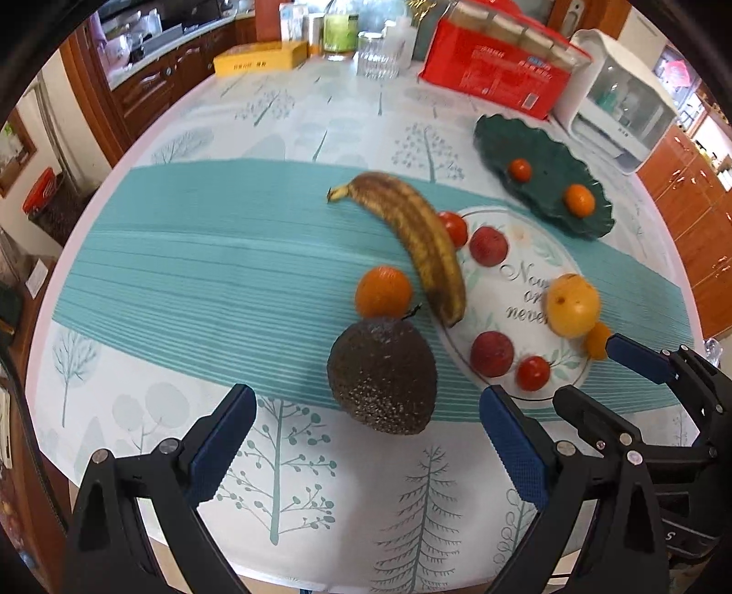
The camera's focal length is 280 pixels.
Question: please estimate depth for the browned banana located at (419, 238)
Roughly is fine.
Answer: 190 mm

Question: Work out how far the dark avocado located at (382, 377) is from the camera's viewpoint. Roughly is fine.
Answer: 130 mm

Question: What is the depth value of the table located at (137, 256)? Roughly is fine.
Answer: 203 mm

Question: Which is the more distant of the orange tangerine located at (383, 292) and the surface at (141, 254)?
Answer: the surface at (141, 254)

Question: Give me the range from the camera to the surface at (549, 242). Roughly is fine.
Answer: 258 mm

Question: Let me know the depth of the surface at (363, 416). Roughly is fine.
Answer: 139 mm

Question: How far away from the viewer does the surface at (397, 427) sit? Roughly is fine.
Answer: 139 mm

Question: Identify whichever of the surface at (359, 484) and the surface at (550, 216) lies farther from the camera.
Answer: the surface at (550, 216)

